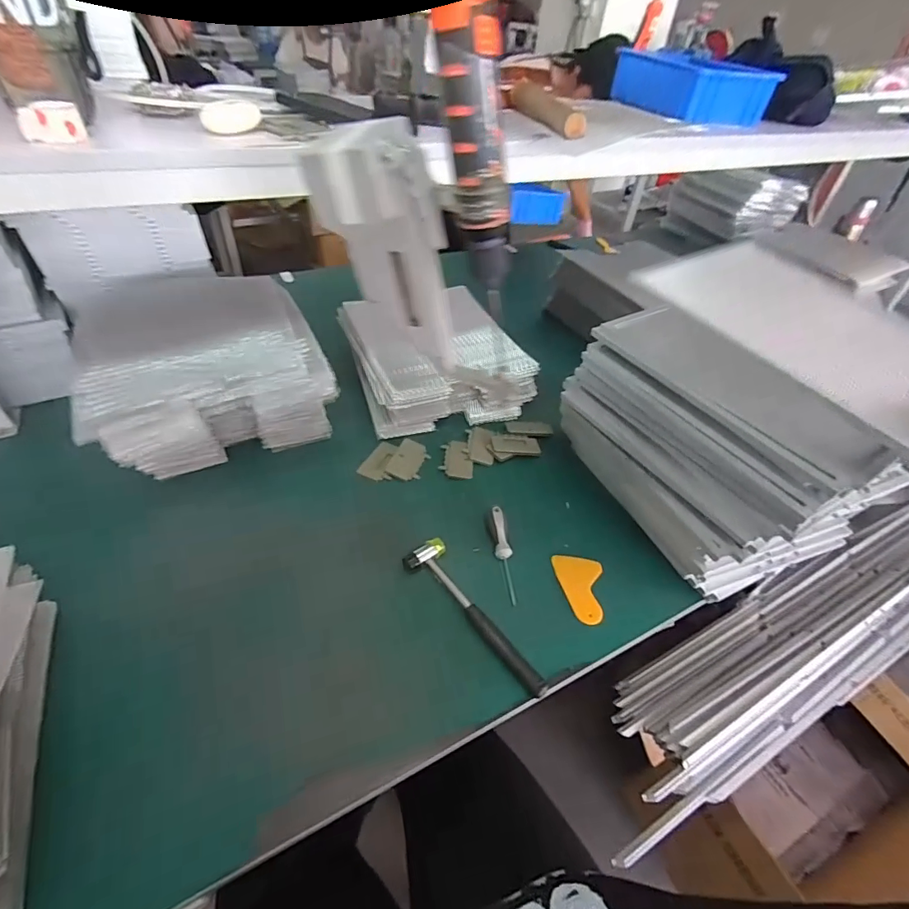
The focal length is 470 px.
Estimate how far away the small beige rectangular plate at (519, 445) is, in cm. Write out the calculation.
Opposite edges: (491, 443), (540, 448)
Real size ≈ 8.9 cm
Apparent size = √((540 - 491)² + (448 - 443)²) = 49 px
Distance = focal length × real size / apparent size = 470 × 8.9 / 49 = 85.4 cm
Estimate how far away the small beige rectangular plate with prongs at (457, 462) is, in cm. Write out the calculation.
Opposite edges: (457, 441), (457, 479)
Real size ≈ 6.7 cm
Apparent size = 479 - 441 = 38 px
Distance = focal length × real size / apparent size = 470 × 6.7 / 38 = 82.9 cm
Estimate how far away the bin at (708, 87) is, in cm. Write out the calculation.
Opposite edges: (614, 72), (769, 104)
Real size ≈ 27.0 cm
Apparent size = √((769 - 614)² + (104 - 72)²) = 158 px
Distance = focal length × real size / apparent size = 470 × 27.0 / 158 = 80.3 cm
